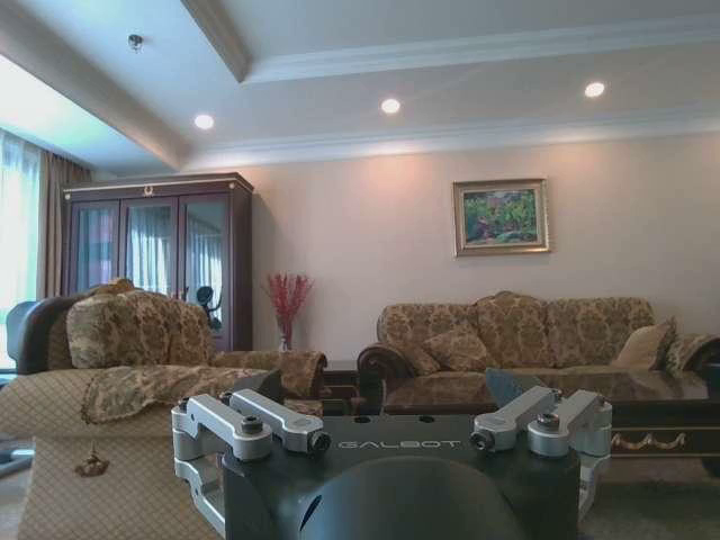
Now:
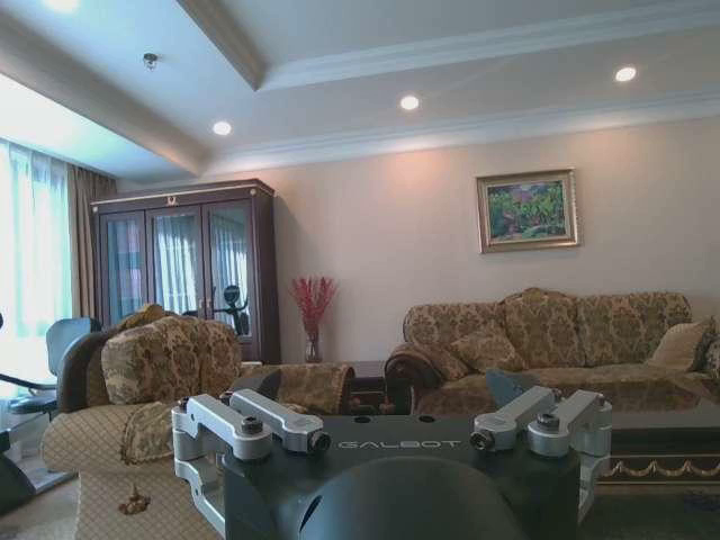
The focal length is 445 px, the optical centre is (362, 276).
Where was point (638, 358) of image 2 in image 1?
[604, 359]
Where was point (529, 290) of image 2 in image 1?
[501, 293]
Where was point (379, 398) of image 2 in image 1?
[351, 392]
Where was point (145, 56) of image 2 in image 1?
[131, 38]
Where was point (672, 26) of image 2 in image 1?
[636, 44]
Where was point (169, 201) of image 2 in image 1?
[145, 192]
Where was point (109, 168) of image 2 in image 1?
[86, 156]
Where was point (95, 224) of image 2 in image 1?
[66, 212]
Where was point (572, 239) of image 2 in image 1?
[543, 245]
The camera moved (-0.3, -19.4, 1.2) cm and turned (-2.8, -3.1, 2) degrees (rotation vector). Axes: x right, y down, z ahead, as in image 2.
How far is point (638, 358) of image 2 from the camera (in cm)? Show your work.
Match in image 1: (604, 359)
Lens distortion: small
Without the rotation = (604, 359) rotated by (2.8, 3.1, -2) degrees = (637, 330)
Parallax in y = 330 − 358 = -28 px
Pixels from centre = 330 − 276 = 54 px
Depth = (focal length × move down − pixels from centre × move ahead) / parallax = (445 × (-19.4) − 54 × 1.2) / (-28) = (-8633 − 64.8) / (-28) = -8697.8 / (-28) = 310.6 cm
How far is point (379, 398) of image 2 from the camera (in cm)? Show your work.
Match in image 1: (351, 392)
Lens distortion: small
Without the rotation = (351, 392) rotated by (2.8, 3.1, -2) degrees = (379, 369)
Parallax in y = 369 − 398 = -29 px
Pixels from centre = 369 − 276 = 93 px
Depth = (focal length × move down − pixels from centre × move ahead) / parallax = (445 × (-19.4) − 93 × 1.2) / (-29) = (-8633 − 111.6) / (-29) = -8744.6 / (-29) = 301.5 cm
